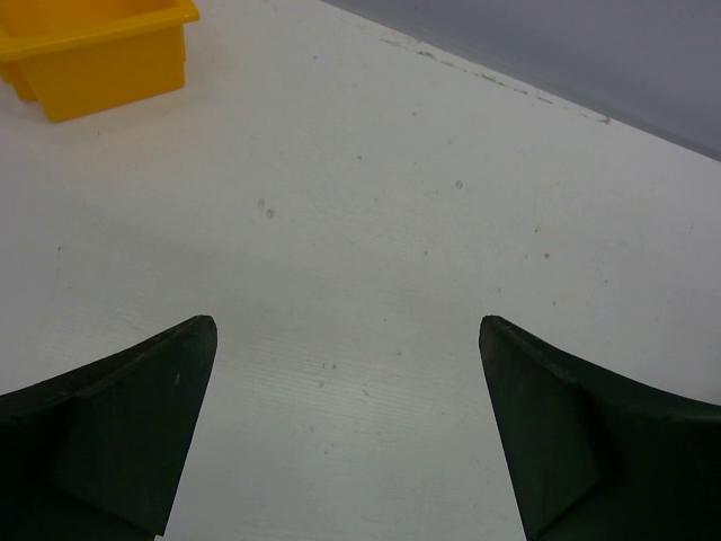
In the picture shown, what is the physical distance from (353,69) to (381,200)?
14.1 centimetres

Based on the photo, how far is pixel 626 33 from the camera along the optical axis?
0.470 meters

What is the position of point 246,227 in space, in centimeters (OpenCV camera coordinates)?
(-9.4, -3.6, 33.9)

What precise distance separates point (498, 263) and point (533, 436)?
31.2cm

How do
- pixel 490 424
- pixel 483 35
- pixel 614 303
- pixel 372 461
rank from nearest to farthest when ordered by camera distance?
pixel 372 461
pixel 490 424
pixel 614 303
pixel 483 35

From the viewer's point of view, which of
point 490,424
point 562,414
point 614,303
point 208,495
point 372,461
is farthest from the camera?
point 614,303

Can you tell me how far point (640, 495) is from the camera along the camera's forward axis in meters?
0.066

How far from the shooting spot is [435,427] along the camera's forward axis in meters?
0.335

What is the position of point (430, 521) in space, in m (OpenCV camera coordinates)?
(0.045, 0.177, 0.312)

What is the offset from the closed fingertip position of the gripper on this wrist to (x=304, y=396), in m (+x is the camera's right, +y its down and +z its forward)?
(-0.037, 0.062, 0.164)

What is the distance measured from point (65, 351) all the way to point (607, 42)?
588 millimetres

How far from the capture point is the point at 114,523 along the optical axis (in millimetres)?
90

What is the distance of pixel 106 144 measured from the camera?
326 mm

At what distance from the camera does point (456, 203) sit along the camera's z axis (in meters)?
0.410

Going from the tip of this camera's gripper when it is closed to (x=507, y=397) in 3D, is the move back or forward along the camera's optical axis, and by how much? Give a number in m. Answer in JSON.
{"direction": "back", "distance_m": 0.024}

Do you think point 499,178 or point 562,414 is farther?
point 499,178

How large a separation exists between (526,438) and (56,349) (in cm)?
28.8

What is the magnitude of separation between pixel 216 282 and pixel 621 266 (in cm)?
39.6

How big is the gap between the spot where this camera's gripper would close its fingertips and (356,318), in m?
0.195

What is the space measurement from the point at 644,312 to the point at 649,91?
0.285 m

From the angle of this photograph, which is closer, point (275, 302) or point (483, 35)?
point (275, 302)

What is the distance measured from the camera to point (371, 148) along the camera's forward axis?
0.399m

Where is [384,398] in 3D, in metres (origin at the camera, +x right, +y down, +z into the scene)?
(0.013, 0.093, 0.330)

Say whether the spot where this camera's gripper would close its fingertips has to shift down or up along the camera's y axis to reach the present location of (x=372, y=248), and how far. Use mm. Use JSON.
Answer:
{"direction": "up", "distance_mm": 46}

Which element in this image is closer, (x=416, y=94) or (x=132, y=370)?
(x=132, y=370)

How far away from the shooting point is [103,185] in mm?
316

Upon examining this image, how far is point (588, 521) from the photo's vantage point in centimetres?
8.1
